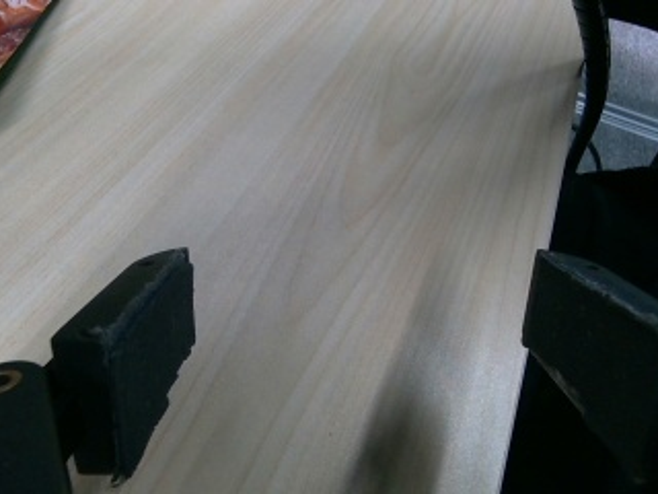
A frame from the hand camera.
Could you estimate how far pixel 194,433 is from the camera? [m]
Estimated at 0.114 m.
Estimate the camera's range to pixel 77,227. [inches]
Its depth is about 5.6 in.
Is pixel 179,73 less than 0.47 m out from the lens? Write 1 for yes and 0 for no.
1
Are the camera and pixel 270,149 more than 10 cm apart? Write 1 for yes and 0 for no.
1
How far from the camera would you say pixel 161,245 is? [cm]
Close to 14.3 cm.
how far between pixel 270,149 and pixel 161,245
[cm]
That's roughly 5.6 cm.
